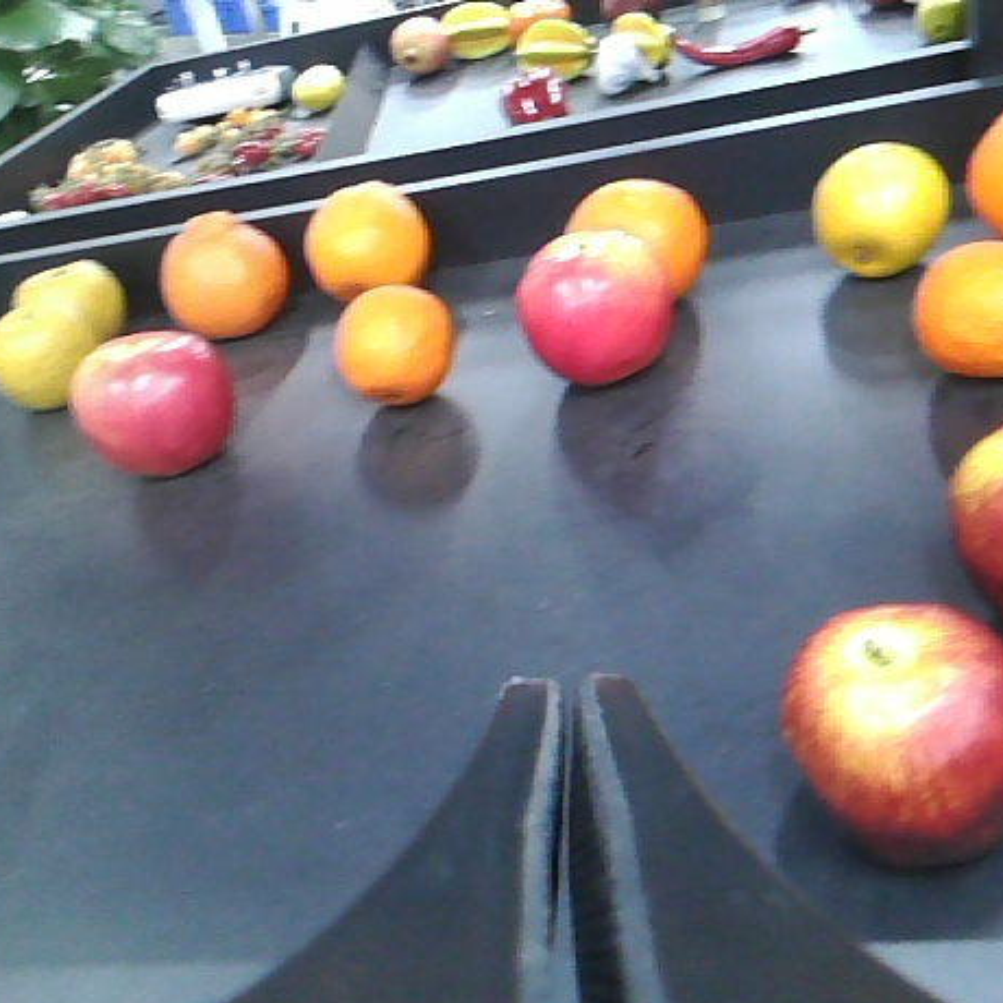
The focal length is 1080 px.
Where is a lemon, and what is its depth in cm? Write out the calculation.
Position in the image: (881, 201)
Opposite edges: (835, 160), (926, 251)
Span in the image = sqrt((926 - 835)^2 + (251 - 160)^2) = 129 px
Physical span ≈ 8.4 cm
Distance = focal length * physical span / span in the image = 1080 * 8.4 / 129 = 70.3 cm
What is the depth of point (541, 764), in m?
0.095
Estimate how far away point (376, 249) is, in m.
0.824
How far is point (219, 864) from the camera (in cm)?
42.4
